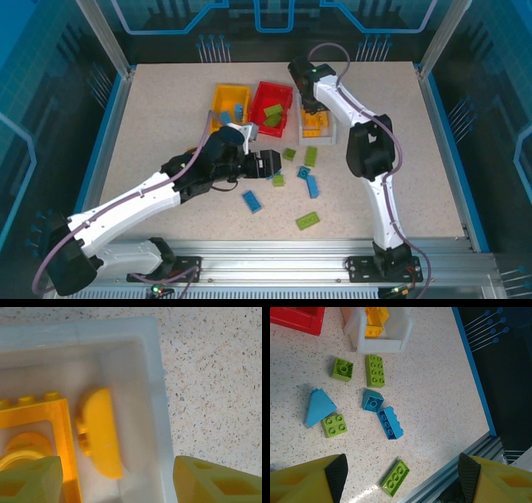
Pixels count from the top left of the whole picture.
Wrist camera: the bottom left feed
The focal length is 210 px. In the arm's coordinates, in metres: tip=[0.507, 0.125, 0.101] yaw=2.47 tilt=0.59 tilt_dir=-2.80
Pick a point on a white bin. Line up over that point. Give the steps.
White bin: pixel (154, 390)
Spot straight below the gripper: (91, 442)
Error right in the image ≈ 0.021 m
Error up in the image ≈ 0.033 m
Image right, in the arm's axes = (cos(yaw), sin(yaw)) = (cos(2.47), sin(2.47)) = (-0.783, 0.622)
Image up, in the arm's axes = (-sin(yaw), cos(yaw)) = (-0.622, -0.783)
Move = error right * image right + error up * image up = 0.021 * (-0.783, 0.622) + 0.033 * (-0.622, -0.783) = (-0.037, -0.013) m
New position = tip + move = (0.507, 0.125) + (-0.037, -0.013) = (0.470, 0.112) m
Distance to move = sqrt((-0.037)^2 + (-0.013)^2) = 0.039 m
Lined up before the move (within 0.02 m)? 0.039 >= 0.02, so no
